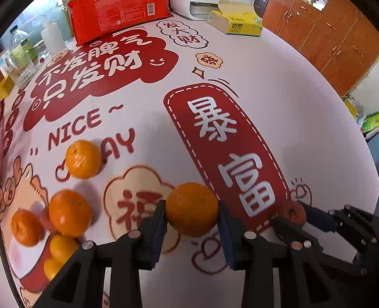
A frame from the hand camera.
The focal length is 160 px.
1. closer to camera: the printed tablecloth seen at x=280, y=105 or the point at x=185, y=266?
The point at x=185, y=266.
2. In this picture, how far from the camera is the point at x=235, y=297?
10.8cm.
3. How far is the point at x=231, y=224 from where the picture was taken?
8.3cm.
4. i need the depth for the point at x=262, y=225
14.4cm.
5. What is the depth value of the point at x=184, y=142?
17.6cm.
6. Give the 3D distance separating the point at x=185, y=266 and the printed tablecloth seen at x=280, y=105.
26.4cm.
